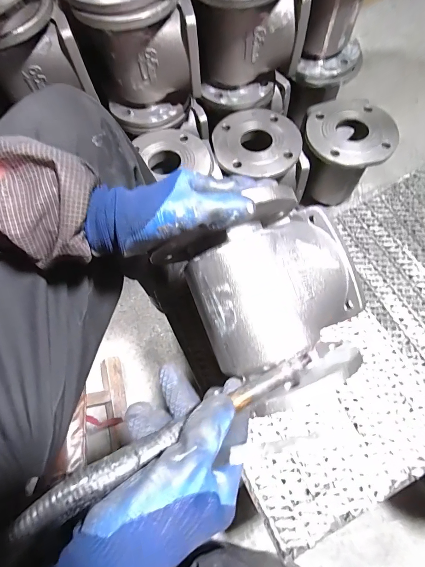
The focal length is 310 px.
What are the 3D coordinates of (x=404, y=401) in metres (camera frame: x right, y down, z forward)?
(0.266, 0.163, 0.430)

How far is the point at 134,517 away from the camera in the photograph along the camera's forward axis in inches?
6.83

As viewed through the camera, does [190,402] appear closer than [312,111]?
Yes

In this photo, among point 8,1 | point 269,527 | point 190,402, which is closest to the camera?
point 190,402

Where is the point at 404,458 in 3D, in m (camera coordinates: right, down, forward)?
(0.247, 0.225, 0.400)

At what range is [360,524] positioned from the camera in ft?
1.786

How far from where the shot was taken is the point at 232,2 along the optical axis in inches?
18.55

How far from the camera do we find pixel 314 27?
0.604 meters

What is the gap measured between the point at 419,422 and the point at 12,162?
548 mm

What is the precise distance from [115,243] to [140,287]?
1.518ft

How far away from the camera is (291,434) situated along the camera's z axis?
419 millimetres

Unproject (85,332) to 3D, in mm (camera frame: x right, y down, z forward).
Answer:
(-149, 58, 363)

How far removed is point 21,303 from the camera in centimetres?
30.3

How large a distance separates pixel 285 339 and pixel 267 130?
1.600 feet

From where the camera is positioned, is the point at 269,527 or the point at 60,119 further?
the point at 269,527

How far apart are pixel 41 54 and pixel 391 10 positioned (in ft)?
3.631

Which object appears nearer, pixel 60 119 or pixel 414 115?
pixel 60 119

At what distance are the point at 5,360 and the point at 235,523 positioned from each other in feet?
1.625

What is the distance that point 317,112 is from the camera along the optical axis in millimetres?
638

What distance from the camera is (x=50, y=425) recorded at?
32.4 centimetres

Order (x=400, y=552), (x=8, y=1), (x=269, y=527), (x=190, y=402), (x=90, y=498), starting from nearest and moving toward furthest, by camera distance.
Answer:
(x=90, y=498), (x=190, y=402), (x=269, y=527), (x=8, y=1), (x=400, y=552)

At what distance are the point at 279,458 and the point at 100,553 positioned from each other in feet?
0.979

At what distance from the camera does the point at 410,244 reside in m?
0.517
